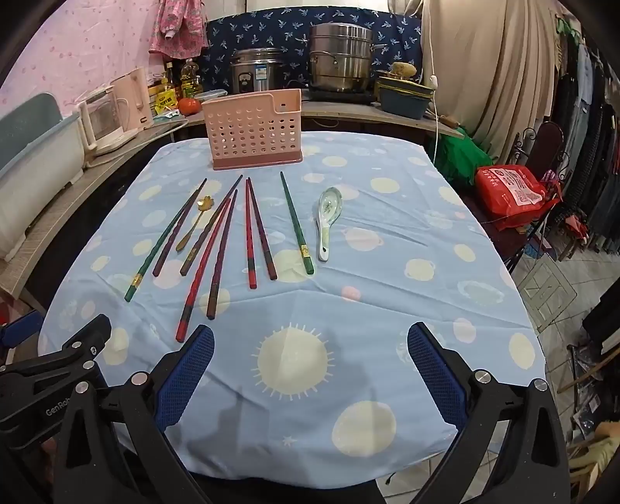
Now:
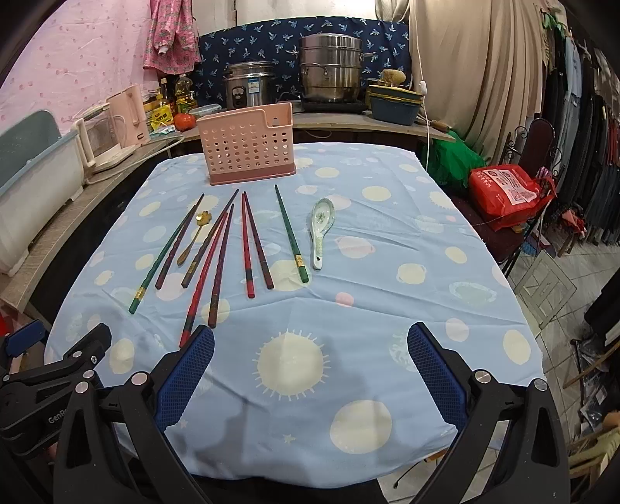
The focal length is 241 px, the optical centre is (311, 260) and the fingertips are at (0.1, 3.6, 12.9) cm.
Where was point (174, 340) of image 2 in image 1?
[171, 331]
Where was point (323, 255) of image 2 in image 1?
[329, 246]
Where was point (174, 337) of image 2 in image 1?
[170, 328]
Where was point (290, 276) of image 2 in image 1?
[294, 267]
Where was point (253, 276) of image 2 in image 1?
[256, 266]
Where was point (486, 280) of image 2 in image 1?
[494, 281]
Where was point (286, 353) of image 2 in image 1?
[288, 349]
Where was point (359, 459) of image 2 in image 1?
[361, 462]
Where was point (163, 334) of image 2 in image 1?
[159, 324]
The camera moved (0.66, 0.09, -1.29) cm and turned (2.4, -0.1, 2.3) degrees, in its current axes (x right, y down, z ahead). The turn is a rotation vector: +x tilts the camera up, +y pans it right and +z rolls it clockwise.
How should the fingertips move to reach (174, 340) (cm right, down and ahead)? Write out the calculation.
Match in image 1: (171, 331)
Lens distortion: too large to triangulate
Depth by eye ~ 21.4 cm
Right of the camera ~ -14.4 cm
Down from the camera ~ 8.4 cm
From the fingertips = (right, down, depth) - fingertips = (-14.4, 8.4, 21.4) - (0.1, 3.6, 12.9) = (-14.5, 4.8, 8.5) cm
If I closed now, would that point be between the fingertips? no
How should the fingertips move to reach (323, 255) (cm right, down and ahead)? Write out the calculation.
Match in image 1: (329, 246)
Lens distortion: small
Without the rotation = (329, 246) rotated by (-2.4, 0.1, -2.3) degrees = (329, 255)
Disparity in x = 329 - 323 = 6 px, too small to triangulate
Depth by eye ~ 30.0 cm
Right of the camera = (x - centre x) * depth / focal length = (323 - 311) * 30.0 / 241 = 1.5 cm
Down from the camera = (y - centre y) * depth / focal length = (255 - 260) * 30.0 / 241 = -0.6 cm
From the fingertips = (right, down, depth) - fingertips = (1.5, -0.6, 30.0) - (0.1, 3.6, 12.9) = (1.4, -4.2, 17.1) cm
If I closed now, would that point be between the fingertips? no
